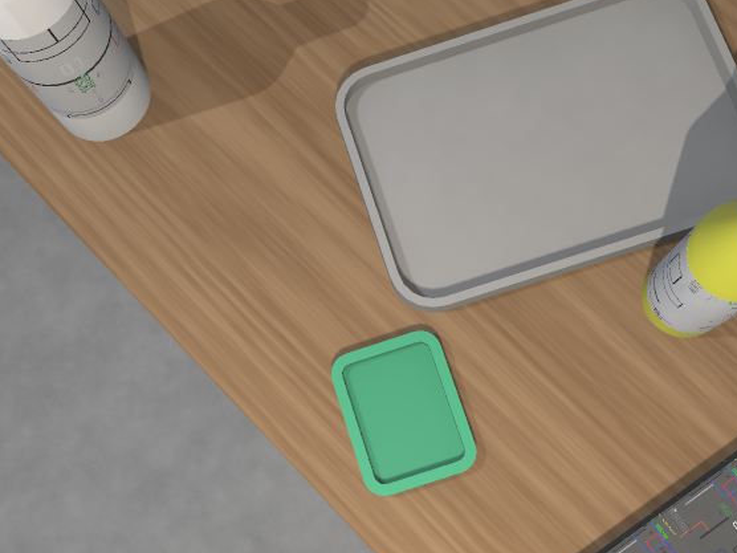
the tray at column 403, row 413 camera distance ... 0.60 metres
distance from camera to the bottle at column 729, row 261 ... 0.48 metres
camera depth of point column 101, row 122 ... 0.64 metres
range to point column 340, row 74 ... 0.67 metres
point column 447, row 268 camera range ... 0.63 metres
